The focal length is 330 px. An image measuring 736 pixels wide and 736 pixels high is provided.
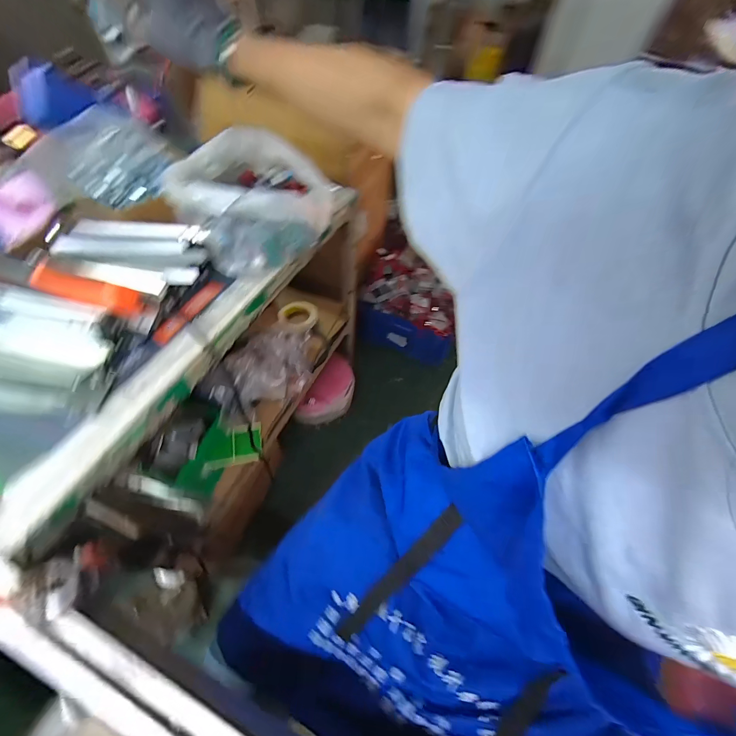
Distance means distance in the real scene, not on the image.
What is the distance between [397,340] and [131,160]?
990mm

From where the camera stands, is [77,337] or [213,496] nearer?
[77,337]

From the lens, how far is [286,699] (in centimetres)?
42.6

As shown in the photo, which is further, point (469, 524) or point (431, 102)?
point (469, 524)

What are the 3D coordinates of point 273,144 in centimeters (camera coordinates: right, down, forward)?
(-18.9, -45.1, 67.1)

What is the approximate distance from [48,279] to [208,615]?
2.945 feet

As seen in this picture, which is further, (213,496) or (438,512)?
(213,496)

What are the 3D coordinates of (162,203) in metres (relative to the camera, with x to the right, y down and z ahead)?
(-0.333, -0.267, 0.542)

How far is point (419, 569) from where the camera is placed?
410mm

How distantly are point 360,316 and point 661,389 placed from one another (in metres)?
1.241

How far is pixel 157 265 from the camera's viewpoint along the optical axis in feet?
1.681

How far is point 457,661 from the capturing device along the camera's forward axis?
40.6 centimetres

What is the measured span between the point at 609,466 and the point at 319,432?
1.011 m

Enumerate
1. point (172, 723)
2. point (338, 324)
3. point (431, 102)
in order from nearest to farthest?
point (431, 102)
point (172, 723)
point (338, 324)

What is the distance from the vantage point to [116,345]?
1.464 feet

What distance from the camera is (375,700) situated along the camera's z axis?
0.422 metres

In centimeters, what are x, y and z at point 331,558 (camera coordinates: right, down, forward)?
(-5.1, 26.2, 45.9)

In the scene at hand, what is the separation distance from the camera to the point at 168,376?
0.437 meters

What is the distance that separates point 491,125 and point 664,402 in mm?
204

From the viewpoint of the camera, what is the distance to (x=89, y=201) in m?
0.532

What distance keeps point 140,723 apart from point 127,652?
55mm

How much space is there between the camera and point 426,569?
1.333ft

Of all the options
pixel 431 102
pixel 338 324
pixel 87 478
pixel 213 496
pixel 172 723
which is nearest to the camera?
pixel 431 102
